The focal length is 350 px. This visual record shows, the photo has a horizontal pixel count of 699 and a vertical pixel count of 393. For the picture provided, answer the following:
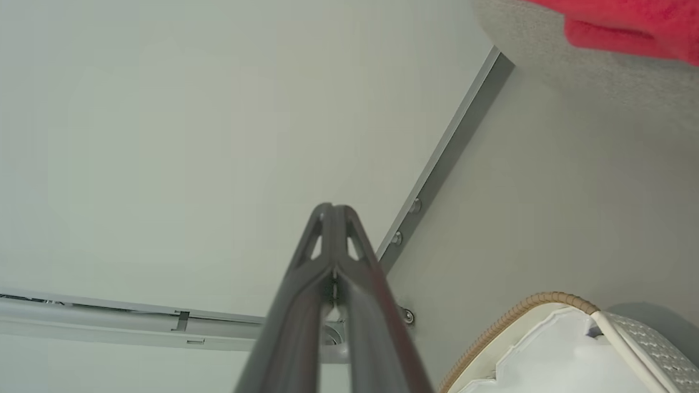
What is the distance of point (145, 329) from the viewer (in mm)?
755

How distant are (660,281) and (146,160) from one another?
0.765 metres

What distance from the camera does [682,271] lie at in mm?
399

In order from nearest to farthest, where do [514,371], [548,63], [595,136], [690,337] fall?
[548,63]
[690,337]
[514,371]
[595,136]

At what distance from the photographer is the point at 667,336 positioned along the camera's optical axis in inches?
15.62

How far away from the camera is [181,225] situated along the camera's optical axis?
702 mm

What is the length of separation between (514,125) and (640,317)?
358 millimetres

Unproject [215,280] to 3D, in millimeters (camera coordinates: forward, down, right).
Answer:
(806, 198, -314)

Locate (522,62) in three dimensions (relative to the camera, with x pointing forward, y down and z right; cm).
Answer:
(32.0, -12.0, 15.5)

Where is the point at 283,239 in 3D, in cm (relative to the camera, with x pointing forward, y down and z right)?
(78.0, 9.6, -14.8)

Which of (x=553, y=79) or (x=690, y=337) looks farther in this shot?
(x=690, y=337)

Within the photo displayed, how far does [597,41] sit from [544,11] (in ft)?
0.269

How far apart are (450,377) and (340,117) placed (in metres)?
0.447

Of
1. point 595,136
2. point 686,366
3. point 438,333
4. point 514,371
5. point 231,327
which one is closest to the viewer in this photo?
point 686,366

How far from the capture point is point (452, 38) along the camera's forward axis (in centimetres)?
61.1

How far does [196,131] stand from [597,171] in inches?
24.81

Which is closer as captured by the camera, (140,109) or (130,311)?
(140,109)

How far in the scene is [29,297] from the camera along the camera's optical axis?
70.8 cm

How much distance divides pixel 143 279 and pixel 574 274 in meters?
0.819

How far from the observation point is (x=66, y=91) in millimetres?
509

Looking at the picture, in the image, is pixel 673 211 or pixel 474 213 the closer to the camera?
pixel 673 211

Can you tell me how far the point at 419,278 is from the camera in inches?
32.43

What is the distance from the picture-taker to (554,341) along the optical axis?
419 millimetres
